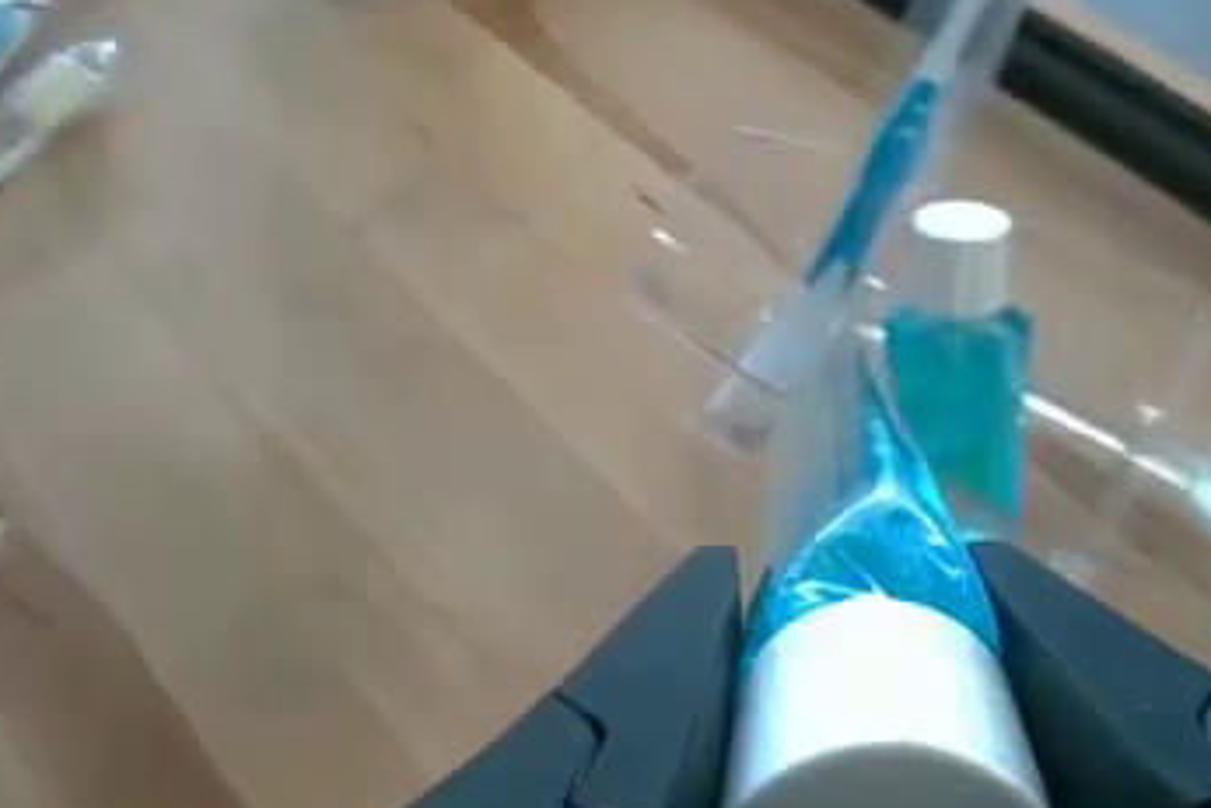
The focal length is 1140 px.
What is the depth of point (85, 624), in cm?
34.7
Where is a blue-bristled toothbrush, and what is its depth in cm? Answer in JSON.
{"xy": [782, 355], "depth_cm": 35.0}
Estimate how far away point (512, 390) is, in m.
0.360
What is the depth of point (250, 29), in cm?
44.8
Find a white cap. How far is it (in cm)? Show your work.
Location: (960, 257)
Edge pixels: (913, 256), (1010, 260)
Size in pixels = sqrt((1010 - 913)^2 + (260 - 256)^2) = 97 px
Real size ≈ 1.8 cm
Distance = focal length * real size / size in pixels = 1140 * 1.8 / 97 = 21.2 cm
